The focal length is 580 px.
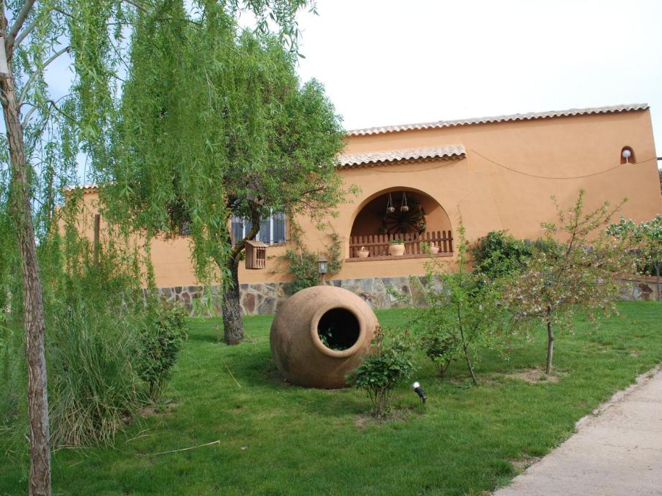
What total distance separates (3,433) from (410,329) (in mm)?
5754

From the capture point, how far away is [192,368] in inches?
308

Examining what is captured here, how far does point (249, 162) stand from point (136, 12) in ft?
14.4

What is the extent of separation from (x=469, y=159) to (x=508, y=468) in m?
11.4

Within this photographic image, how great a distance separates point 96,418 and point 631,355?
251 inches

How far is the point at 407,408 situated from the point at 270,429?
141 centimetres

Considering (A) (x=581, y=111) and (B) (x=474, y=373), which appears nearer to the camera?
(B) (x=474, y=373)

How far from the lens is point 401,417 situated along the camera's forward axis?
5626 millimetres

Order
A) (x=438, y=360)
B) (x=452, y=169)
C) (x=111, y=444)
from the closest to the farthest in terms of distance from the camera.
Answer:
(x=111, y=444) → (x=438, y=360) → (x=452, y=169)

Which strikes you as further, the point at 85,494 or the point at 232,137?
the point at 232,137

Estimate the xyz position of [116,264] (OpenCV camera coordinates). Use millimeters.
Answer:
(-1441, 112, 3874)

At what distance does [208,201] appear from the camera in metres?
3.65

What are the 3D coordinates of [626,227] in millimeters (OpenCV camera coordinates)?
(6082, -434, 11848)

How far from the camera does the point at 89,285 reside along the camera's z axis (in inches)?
153

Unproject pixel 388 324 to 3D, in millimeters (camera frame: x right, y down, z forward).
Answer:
(1010, 1342, 10152)

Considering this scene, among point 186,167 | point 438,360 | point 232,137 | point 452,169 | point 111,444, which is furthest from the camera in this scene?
point 452,169

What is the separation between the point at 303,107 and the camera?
385 inches

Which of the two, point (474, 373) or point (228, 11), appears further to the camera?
point (474, 373)

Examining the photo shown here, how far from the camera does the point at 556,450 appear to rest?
4.53 metres

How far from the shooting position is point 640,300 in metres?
12.2

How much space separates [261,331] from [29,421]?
665cm

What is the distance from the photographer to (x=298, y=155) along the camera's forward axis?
9.40 meters

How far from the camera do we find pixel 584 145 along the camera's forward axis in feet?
46.5
